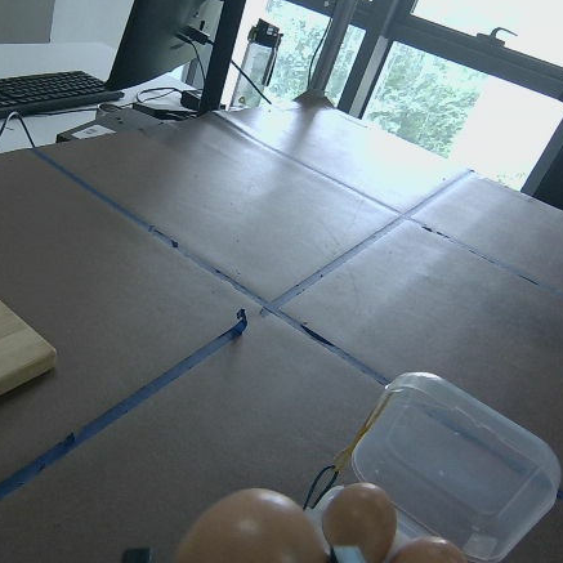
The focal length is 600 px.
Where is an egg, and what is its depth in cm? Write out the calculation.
Location: (255, 524)
Opposite edges: (192, 525), (313, 525)
Apparent span = 313 - 192 = 121 px
Real span ≈ 3.1 cm
Depth = focal length * real span / apparent span = 600 * 3.1 / 121 = 15.4 cm
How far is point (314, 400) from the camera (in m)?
0.519
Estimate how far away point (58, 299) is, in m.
0.551
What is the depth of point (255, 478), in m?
0.432
